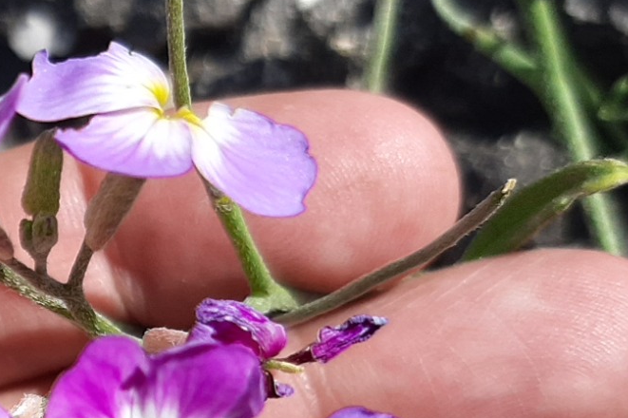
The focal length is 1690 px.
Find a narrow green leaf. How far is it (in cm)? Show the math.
Pixel: (544, 204)
Opposite edges: (465, 253), (620, 161)
Span in the image = √((620 - 465)² + (253 - 161)²) = 180 px
Real span ≈ 1.5 cm
Depth = focal length · real span / span in the image = 1690 · 1.5 / 180 = 14.1 cm
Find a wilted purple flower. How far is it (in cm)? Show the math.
Pixel: (169, 130)
Opposite edges: (30, 79), (310, 183)
Span in the image = √((310 - 30)² + (183 - 79)²) = 299 px
Real span ≈ 2.2 cm
Depth = focal length · real span / span in the image = 1690 · 2.2 / 299 = 12.4 cm
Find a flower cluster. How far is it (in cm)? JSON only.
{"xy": [112, 378], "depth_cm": 11.8}
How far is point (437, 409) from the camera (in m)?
0.15
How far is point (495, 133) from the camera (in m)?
0.19
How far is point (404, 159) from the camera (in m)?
0.16
